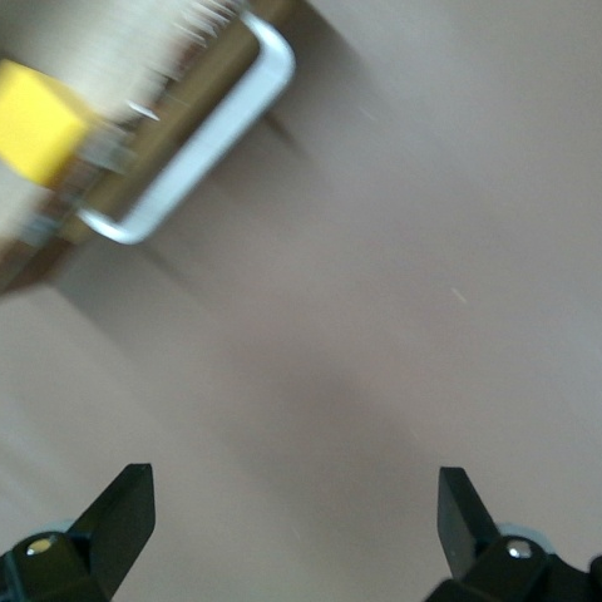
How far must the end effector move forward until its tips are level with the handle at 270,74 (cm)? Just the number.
17.0
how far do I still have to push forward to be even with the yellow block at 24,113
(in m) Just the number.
0.139
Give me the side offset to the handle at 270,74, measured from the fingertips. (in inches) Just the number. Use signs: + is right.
-1.1
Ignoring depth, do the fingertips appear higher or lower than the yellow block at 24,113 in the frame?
lower
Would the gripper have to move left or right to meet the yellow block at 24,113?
left
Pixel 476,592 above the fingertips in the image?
no
